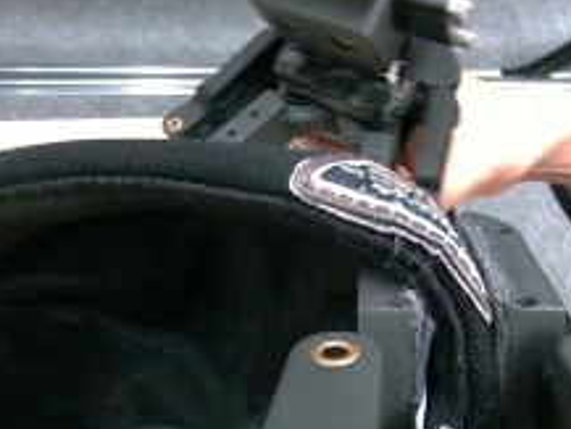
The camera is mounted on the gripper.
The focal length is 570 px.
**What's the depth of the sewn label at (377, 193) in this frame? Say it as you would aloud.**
Eighty-three millimetres.

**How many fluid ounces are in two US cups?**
Two US cups contain 16 US fluid ounces.

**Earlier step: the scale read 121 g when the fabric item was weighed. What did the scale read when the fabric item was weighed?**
121 g

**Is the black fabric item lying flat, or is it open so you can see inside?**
It is open, with its dark interior visible.

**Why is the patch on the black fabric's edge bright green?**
It isn't green; the patch is dark with a greyish-brown band and a pale outline.

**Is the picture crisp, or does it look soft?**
It looks rather soft and grainy, with fine details such as the patch's pattern blurred.

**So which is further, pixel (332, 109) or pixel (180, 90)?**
Pixel (180, 90).

